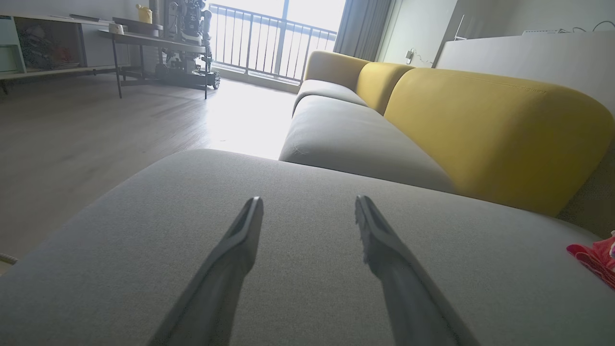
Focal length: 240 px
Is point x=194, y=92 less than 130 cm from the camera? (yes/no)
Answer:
No.
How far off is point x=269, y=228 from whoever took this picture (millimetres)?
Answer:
324
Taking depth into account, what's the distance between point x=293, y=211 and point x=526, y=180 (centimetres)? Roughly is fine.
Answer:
68
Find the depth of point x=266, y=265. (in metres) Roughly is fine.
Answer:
0.27
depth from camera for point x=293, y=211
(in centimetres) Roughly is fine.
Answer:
36
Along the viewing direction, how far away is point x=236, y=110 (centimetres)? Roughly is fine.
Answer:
197
